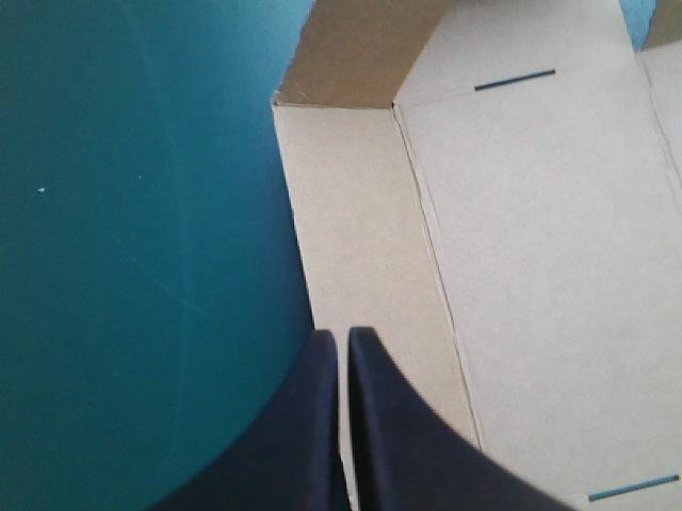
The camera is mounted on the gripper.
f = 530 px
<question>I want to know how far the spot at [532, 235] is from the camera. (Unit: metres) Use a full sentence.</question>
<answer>The spot at [532, 235] appears at a camera distance of 0.357m.</answer>
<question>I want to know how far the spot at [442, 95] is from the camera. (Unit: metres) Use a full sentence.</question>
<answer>The spot at [442, 95] appears at a camera distance of 0.377m.</answer>
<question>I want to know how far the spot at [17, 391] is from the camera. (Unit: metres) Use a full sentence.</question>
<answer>The spot at [17, 391] appears at a camera distance of 0.349m.</answer>
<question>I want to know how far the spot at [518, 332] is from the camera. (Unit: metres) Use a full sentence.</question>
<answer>The spot at [518, 332] appears at a camera distance of 0.346m.</answer>
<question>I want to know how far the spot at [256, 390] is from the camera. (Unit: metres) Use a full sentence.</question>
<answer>The spot at [256, 390] appears at a camera distance of 0.345m.</answer>
